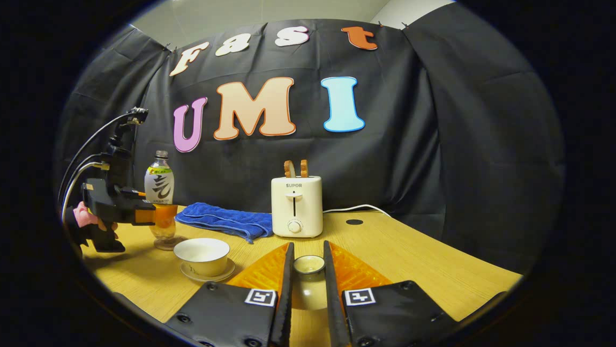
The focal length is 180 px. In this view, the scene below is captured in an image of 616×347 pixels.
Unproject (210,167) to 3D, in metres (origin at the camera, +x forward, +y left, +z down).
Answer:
(0.804, 0.512, -0.035)

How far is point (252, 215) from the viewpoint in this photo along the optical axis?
0.546 metres

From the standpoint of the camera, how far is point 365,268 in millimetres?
93

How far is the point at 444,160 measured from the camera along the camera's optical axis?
0.553m

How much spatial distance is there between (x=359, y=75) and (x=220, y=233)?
3.319 ft

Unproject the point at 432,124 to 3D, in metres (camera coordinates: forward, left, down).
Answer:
(0.597, -0.557, -0.248)

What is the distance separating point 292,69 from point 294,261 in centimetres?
98.0

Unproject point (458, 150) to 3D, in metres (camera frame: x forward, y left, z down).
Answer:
(0.476, -0.585, -0.097)

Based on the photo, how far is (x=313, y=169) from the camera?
30.74 inches

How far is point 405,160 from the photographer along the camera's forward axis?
2.165ft

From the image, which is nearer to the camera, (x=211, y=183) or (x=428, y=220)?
(x=428, y=220)

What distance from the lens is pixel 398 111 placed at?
0.681 meters

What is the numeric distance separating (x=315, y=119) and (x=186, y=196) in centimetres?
86.8

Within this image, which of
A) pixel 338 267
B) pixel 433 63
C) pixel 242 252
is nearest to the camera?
pixel 338 267

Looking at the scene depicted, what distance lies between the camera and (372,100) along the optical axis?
29.79 inches

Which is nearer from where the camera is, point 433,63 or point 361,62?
point 433,63

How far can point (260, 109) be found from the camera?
78.7 cm

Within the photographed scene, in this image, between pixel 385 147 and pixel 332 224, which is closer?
pixel 332 224

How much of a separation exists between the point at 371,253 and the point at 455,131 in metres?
0.619

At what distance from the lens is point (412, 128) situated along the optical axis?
0.654 meters

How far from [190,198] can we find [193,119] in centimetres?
51.3

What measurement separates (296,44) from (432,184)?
1.149m

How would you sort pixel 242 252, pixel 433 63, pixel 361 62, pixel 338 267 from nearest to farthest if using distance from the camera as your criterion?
pixel 338 267, pixel 242 252, pixel 433 63, pixel 361 62
